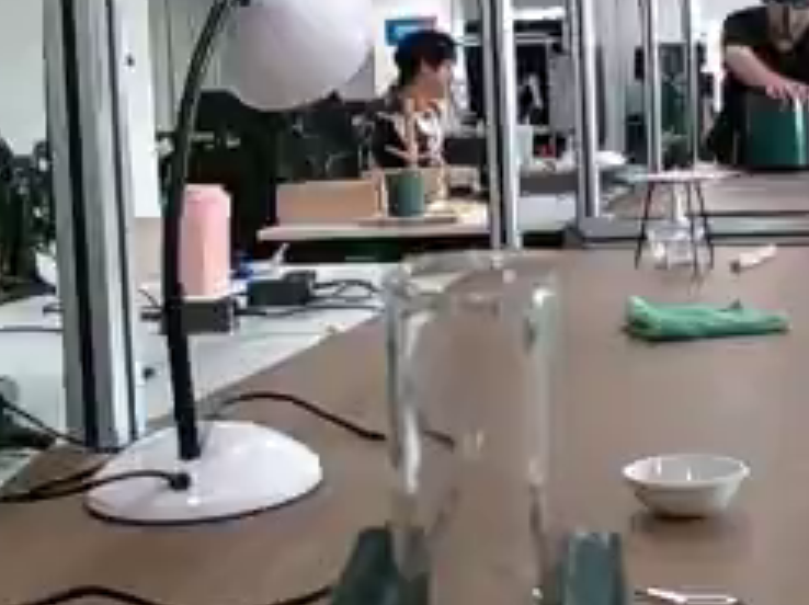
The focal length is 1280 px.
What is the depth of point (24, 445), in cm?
89.1
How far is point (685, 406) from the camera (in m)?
0.951
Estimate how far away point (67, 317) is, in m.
0.873
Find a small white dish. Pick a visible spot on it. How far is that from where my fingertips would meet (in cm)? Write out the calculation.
Where the fingertips would meet: at (494, 596), depth ≈ 15.6 cm
Small white dish: at (675, 484), depth ≈ 66.9 cm
Ahead = object depth - fingertip depth = 66.9 - 15.6 = 51.3 cm
Right of the fingertips ≈ 6.8 cm
Down from the fingertips ≈ 10.8 cm
Distance = √(ahead² + right² + down²) = √(51.3² + 6.8² + 10.8²) = 52.9 cm
